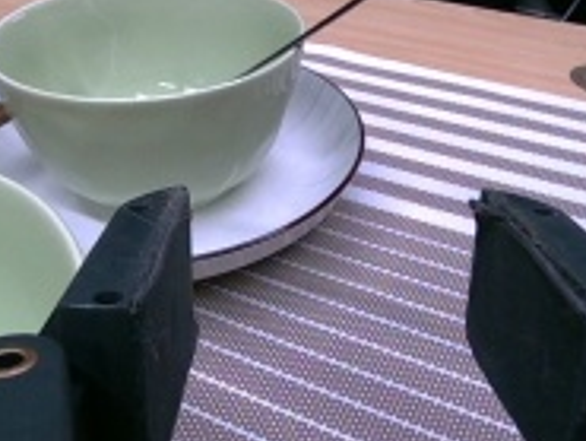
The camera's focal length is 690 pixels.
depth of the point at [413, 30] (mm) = 462
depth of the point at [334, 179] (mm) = 273
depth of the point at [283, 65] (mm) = 238
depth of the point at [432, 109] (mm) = 370
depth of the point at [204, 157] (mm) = 241
